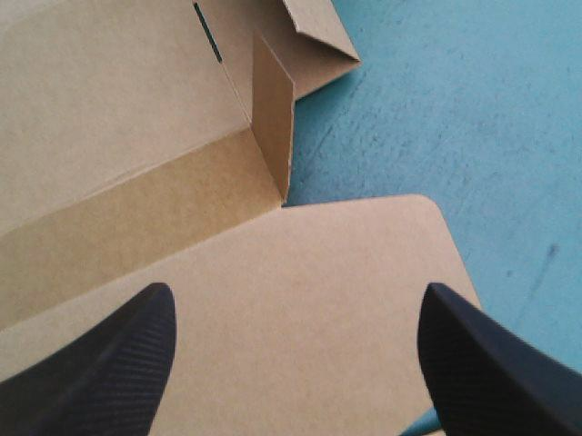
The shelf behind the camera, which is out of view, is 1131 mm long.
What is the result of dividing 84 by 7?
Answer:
Twelve
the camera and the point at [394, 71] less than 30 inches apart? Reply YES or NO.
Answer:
YES
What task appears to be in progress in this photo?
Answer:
A cardboard box appears to be being folded, opened or closed with a gripper.
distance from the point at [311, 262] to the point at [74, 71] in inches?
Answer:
Looks like 10.5 inches.
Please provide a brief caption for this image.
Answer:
Gripper above cardboard on a blue-green surface
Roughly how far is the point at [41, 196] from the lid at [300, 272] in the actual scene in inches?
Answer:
roughly 8.9 inches
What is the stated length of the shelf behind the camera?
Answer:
1131 mm
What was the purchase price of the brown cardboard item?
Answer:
The price of the cardboard item cannot be determined from the photo.
